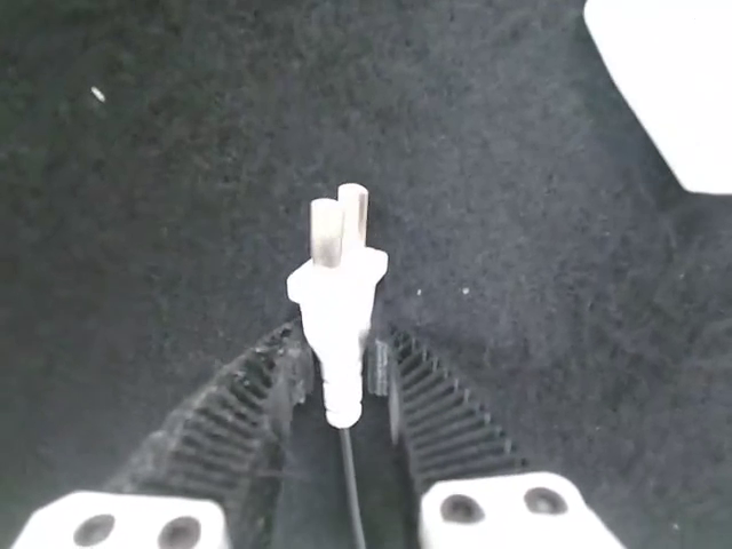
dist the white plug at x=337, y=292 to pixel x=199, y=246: 0.033 metres.
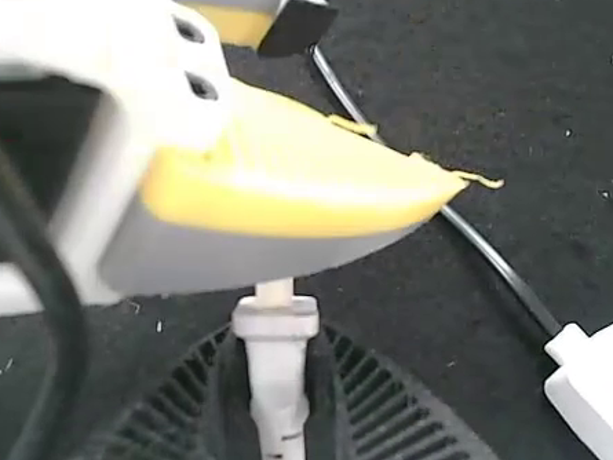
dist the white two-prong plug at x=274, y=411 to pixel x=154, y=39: 0.078 metres.
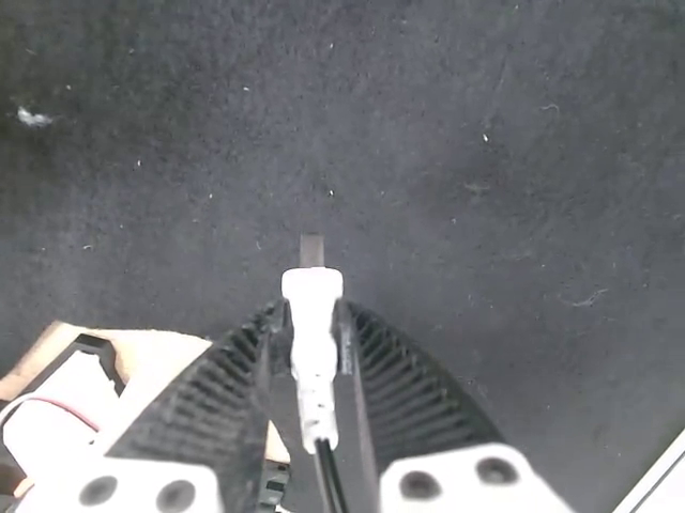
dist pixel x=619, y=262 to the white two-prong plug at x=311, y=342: 0.135 metres.
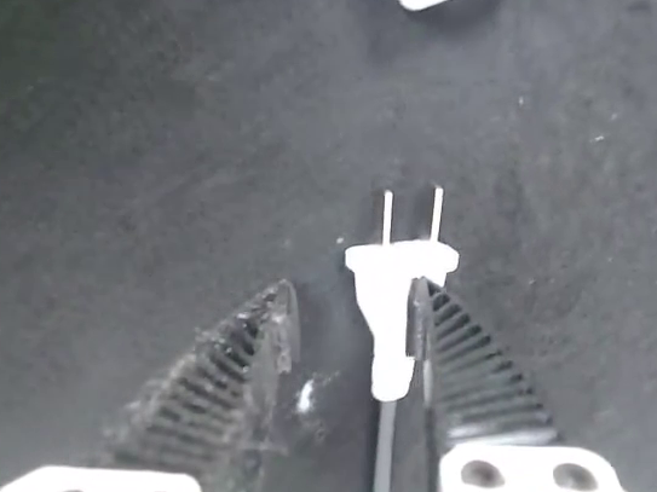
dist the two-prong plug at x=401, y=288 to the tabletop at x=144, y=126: 0.064 metres.
